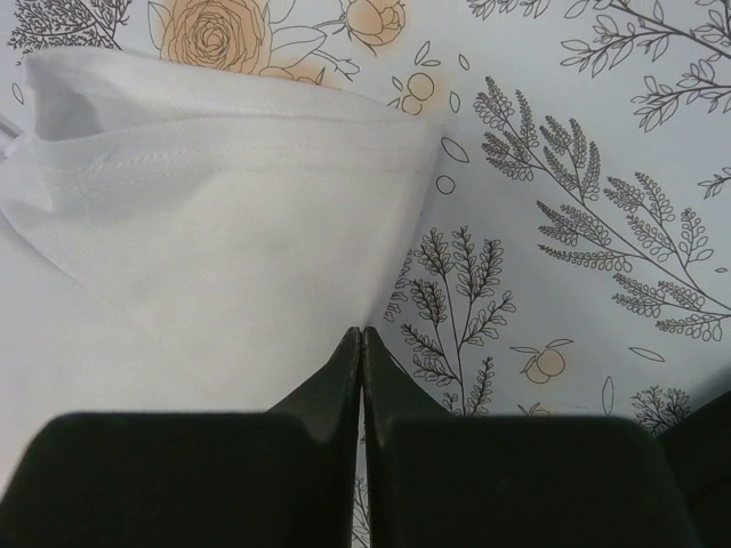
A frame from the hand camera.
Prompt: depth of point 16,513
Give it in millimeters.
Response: 30 mm.

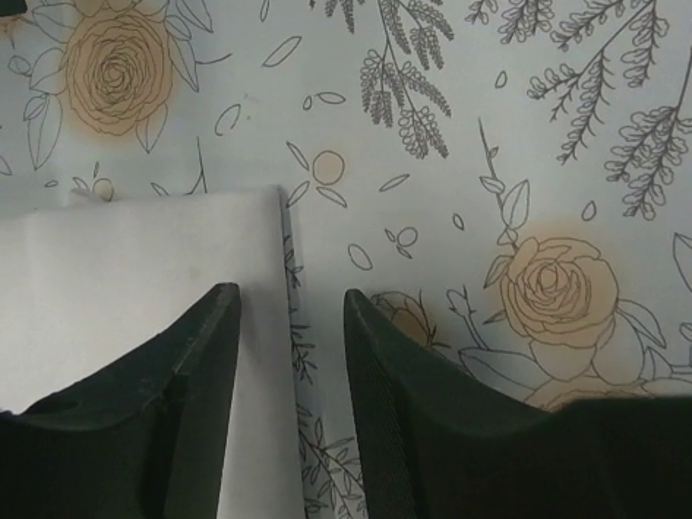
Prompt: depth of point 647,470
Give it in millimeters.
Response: 33 mm.

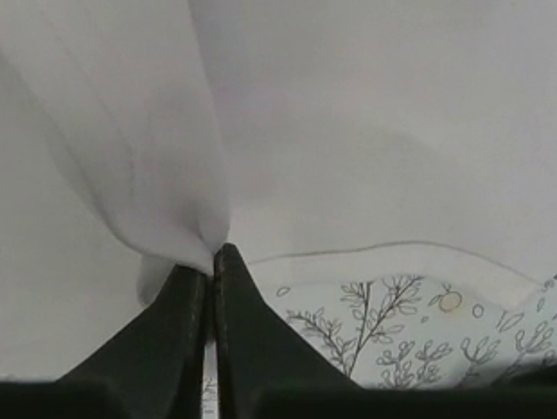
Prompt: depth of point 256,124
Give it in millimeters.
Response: 220 mm.

